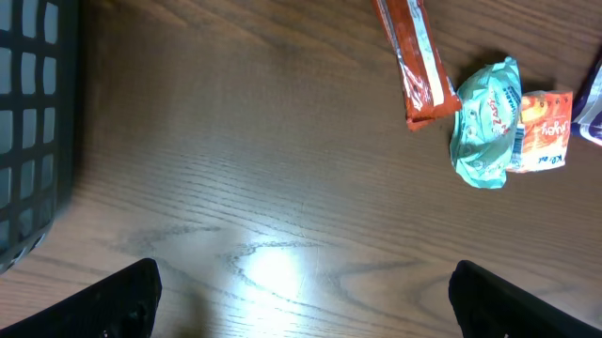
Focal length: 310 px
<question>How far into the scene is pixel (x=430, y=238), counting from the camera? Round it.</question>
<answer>around 33 cm</answer>
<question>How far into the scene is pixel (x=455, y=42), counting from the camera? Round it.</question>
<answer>around 29 cm</answer>
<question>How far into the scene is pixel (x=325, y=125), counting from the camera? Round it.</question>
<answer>around 30 cm</answer>
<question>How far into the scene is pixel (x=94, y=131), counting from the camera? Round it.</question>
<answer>around 28 cm</answer>
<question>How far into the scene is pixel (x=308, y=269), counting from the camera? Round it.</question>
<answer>around 33 cm</answer>
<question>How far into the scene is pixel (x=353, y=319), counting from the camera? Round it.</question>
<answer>around 35 cm</answer>
